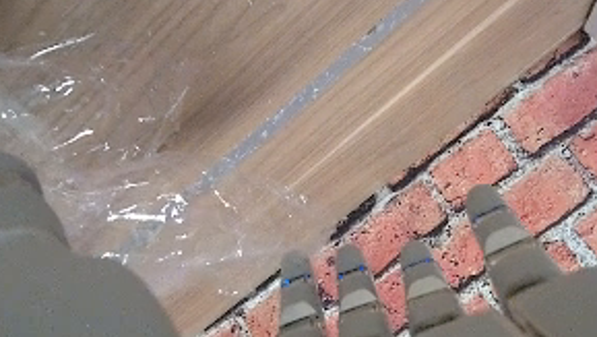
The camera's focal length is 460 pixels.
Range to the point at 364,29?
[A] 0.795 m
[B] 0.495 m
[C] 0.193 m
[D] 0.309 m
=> [D] 0.309 m
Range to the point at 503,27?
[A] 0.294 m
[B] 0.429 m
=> [B] 0.429 m
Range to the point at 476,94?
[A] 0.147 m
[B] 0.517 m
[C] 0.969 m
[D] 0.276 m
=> [B] 0.517 m
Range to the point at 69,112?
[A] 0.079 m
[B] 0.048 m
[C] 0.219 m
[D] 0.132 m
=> [C] 0.219 m
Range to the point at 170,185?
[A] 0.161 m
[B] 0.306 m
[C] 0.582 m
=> [B] 0.306 m
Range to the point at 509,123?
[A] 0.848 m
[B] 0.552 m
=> [B] 0.552 m
